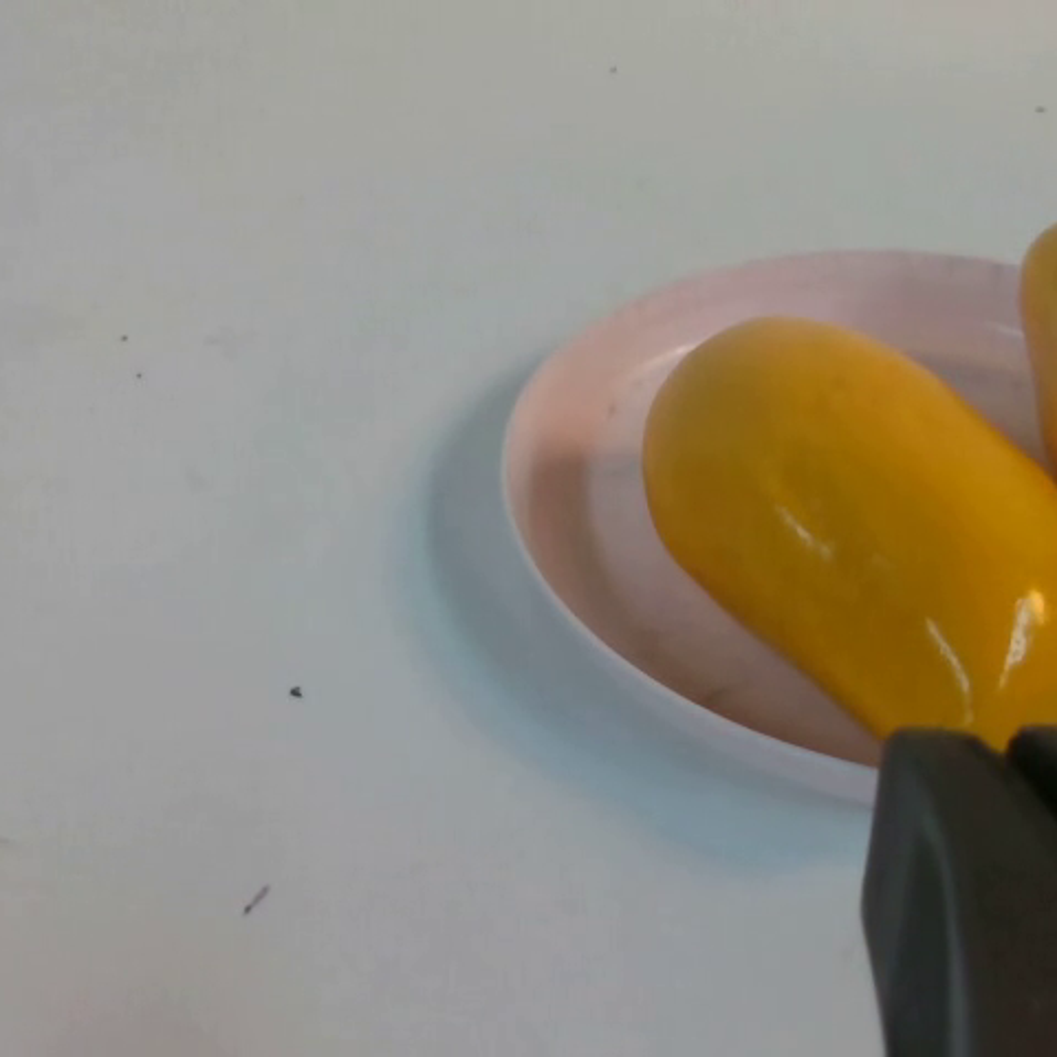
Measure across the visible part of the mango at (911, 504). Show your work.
True span: about 6.0 cm
Edges: (786, 654), (982, 419)
Span in pixels = sqrt((982 - 786)^2 + (654 - 419)^2) = 306 px
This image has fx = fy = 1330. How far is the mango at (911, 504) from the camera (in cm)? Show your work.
Depth = focal length * true span / span in pixels = 1330 * 6.0 / 306 = 26.1 cm
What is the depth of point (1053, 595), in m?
0.229
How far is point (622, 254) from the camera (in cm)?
41.6
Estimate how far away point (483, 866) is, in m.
0.255
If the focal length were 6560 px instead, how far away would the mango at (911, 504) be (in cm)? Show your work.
Depth = focal length * true span / span in pixels = 6560 * 6.0 / 306 = 128.6 cm
